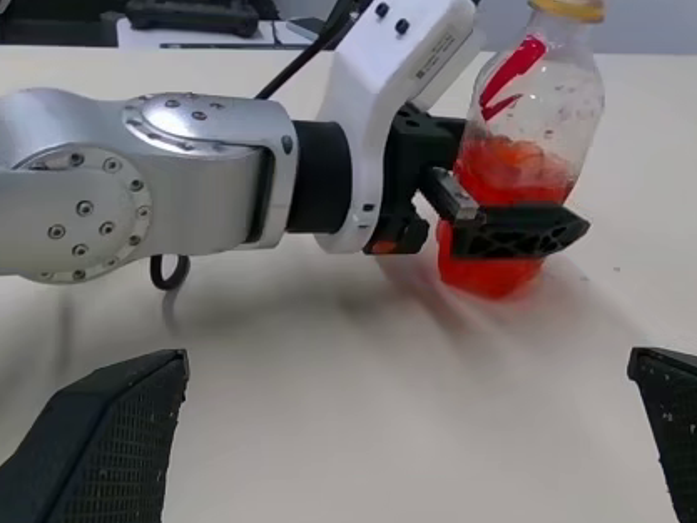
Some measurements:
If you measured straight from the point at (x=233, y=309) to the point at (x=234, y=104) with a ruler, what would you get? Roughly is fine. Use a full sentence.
The segment joining the point at (x=233, y=309) and the point at (x=234, y=104) has a length of 10 centimetres.
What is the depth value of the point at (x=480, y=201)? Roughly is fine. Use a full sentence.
The point at (x=480, y=201) has a depth from the camera of 31 centimetres.
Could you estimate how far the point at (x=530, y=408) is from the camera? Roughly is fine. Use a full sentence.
The distance from the camera to the point at (x=530, y=408) comes out to 29 centimetres.
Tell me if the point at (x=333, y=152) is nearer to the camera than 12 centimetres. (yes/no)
No.
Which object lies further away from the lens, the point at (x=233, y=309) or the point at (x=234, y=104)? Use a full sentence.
Between the point at (x=233, y=309) and the point at (x=234, y=104), the greater distance from the camera belongs to the point at (x=233, y=309).
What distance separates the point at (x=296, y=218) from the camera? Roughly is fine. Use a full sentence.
The camera is separated from the point at (x=296, y=218) by 28 centimetres.
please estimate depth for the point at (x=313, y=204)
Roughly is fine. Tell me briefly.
The point at (x=313, y=204) is at a depth of 28 centimetres.
